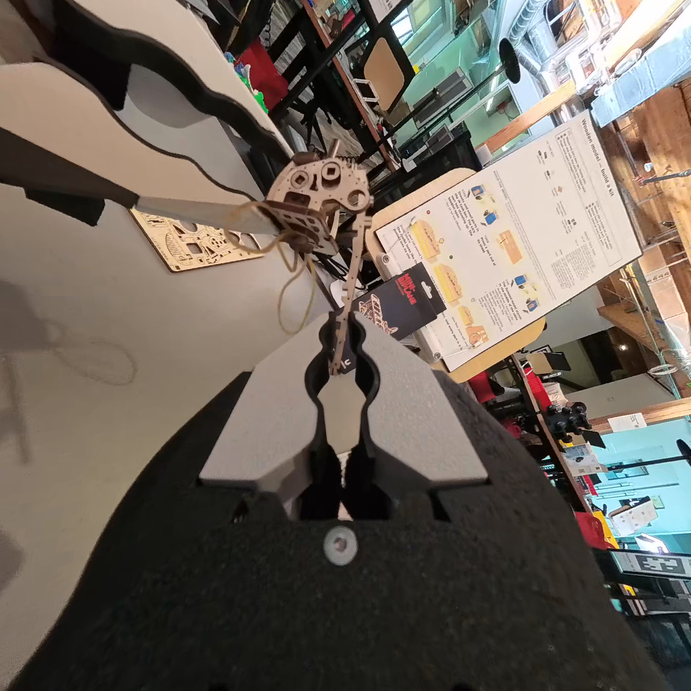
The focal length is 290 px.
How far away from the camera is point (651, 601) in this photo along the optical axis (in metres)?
2.161

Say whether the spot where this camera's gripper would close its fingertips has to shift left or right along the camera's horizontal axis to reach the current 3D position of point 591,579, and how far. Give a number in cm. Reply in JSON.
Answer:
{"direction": "right", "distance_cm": 4.2}

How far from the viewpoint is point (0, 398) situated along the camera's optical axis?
6.78 inches

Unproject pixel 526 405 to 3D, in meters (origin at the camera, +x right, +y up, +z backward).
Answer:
(1.637, -0.538, -2.619)

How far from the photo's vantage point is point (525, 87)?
14.354 ft

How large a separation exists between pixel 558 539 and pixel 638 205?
6.283 metres

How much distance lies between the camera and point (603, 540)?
2.171m

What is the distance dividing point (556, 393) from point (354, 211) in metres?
4.723

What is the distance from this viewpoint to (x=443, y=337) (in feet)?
1.715

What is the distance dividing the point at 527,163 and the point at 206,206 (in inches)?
23.67

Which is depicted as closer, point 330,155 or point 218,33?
point 330,155

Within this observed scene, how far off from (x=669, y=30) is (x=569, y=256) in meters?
3.371

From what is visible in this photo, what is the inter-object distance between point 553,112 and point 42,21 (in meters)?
5.862

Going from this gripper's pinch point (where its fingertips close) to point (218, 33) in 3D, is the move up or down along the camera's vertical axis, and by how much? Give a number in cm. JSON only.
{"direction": "up", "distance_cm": 98.5}

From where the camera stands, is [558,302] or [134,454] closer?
[134,454]

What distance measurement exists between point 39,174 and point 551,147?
2.269 ft

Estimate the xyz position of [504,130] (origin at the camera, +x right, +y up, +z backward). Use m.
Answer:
(2.182, 2.955, -3.991)

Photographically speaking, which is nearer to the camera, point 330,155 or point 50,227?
point 330,155

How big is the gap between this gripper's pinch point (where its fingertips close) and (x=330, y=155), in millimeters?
89

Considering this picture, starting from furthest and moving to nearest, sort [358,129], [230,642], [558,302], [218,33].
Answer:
[358,129] → [218,33] → [558,302] → [230,642]

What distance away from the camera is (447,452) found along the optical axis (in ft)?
0.227

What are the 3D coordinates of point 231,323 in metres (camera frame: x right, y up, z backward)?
(-0.133, 0.025, -0.337)

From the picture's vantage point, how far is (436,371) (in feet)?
0.313

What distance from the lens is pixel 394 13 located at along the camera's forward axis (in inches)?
27.89

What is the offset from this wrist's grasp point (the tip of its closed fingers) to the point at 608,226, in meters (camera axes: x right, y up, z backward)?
(0.490, 0.206, -0.388)

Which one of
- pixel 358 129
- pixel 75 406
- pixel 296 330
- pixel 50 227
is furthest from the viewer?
pixel 358 129

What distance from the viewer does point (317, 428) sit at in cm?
7.5
